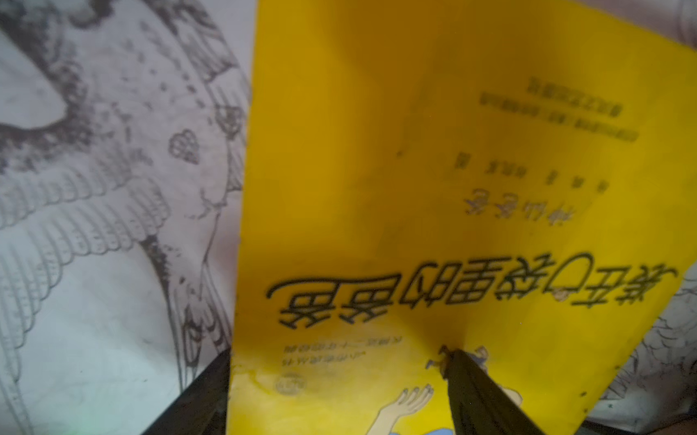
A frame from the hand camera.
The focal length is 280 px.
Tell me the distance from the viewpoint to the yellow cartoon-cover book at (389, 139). 6.6 cm
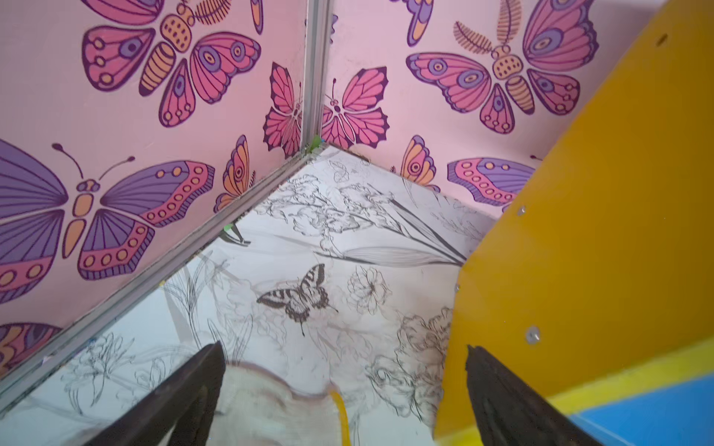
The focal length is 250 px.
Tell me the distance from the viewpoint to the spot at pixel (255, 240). 35.2 cm
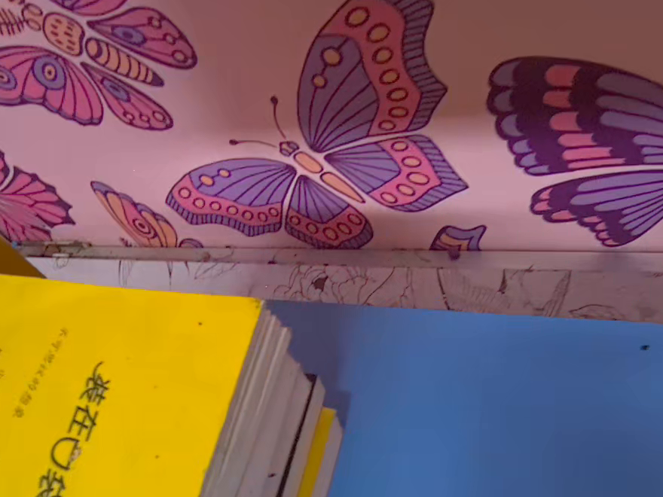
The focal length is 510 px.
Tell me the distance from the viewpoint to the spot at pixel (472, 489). 18.2 cm
